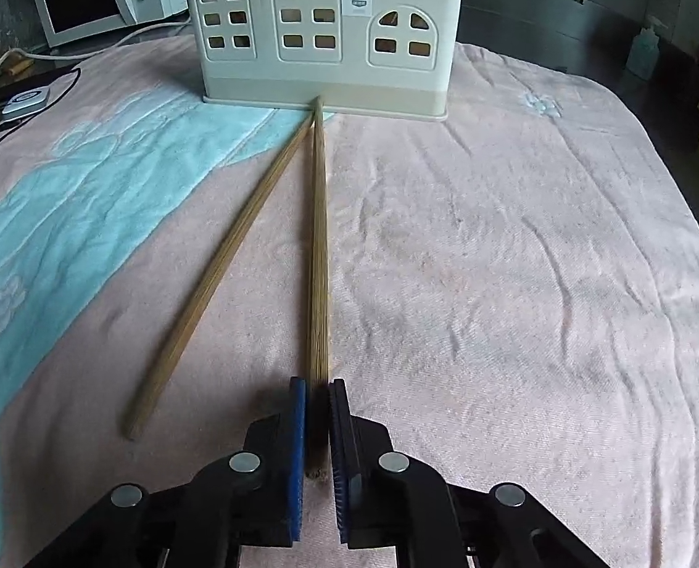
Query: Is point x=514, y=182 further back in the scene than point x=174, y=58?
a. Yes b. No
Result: b. No
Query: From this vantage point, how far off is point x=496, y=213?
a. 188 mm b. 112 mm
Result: a. 188 mm
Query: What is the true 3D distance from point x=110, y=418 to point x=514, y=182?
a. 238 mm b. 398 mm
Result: a. 238 mm
